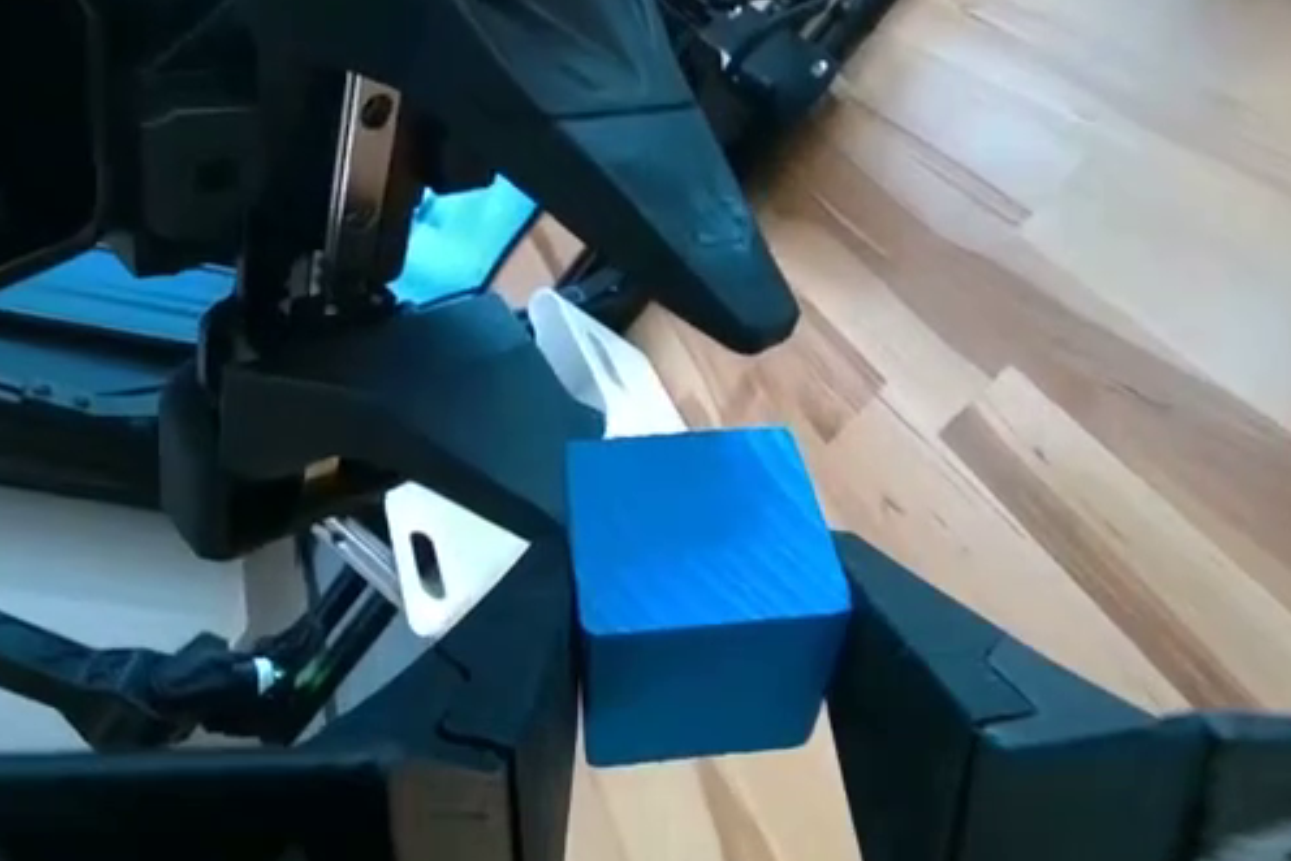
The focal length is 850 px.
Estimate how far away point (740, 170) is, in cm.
52.8
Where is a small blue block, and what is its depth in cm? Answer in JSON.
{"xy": [709, 573], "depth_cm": 9.1}
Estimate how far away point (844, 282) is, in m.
0.454
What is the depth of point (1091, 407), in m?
0.341
